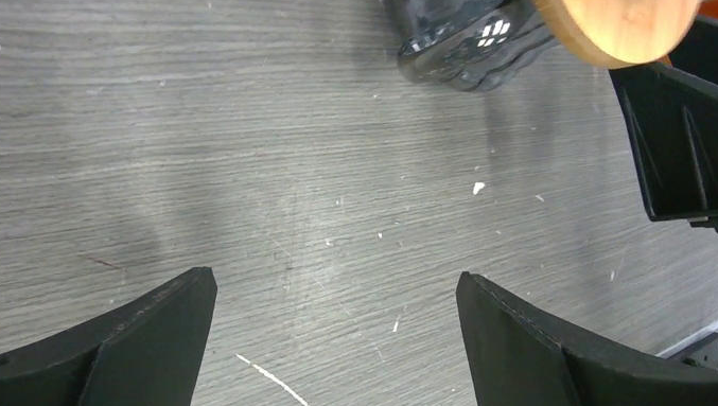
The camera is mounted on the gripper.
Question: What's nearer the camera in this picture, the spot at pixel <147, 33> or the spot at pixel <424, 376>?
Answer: Going with the spot at pixel <147, 33>.

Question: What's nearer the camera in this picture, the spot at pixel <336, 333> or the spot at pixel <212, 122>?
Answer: Going with the spot at pixel <212, 122>.

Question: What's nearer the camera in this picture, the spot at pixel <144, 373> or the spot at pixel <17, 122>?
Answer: Going with the spot at pixel <144, 373>.

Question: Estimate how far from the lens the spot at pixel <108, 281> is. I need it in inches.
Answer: About 7.5 inches from the camera.

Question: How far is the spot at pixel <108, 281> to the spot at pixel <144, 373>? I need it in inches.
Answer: About 4.5 inches.

